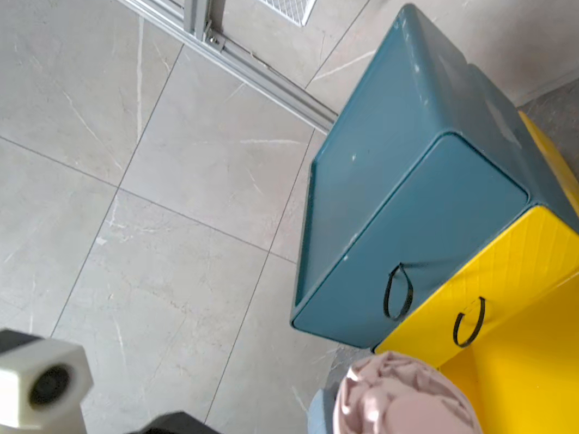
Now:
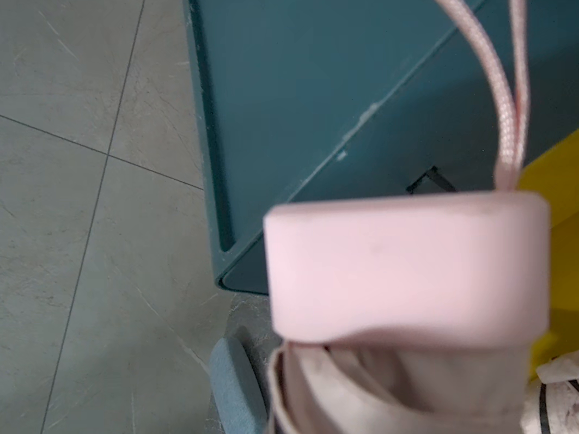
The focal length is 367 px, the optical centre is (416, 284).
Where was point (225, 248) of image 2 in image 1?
[297, 305]
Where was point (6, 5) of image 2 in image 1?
[232, 167]
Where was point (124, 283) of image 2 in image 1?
[264, 341]
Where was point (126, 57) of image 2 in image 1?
[289, 190]
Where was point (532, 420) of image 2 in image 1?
out of view
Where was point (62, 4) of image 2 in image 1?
[260, 163]
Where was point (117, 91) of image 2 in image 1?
[281, 211]
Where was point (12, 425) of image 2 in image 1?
hidden
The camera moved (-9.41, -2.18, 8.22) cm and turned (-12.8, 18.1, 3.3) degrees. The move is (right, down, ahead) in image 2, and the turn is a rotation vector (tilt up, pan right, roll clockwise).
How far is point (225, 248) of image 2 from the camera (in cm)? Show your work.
Match in image 1: (297, 305)
Lens distortion: small
Corrected for the turn = (297, 305) rotated by (12.8, -18.1, -3.3) degrees = (145, 230)
Shift in x = 145 - 225 = -80 px
Pixels from centre = 145 - 416 = -271 px
Depth = (focal length * move right - pixels from centre * move ahead) / shift = (367 * (-9.41) - (-271) * 8.22) / (-80) = (-3453.47 - (-2227.62)) / (-80) = -1225.85 / (-80) = 15.3 cm
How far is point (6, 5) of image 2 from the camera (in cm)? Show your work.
Match in image 1: (232, 167)
Lens distortion: small, but non-square pixels can throw off triangulation
Depth ≈ 40.7 cm
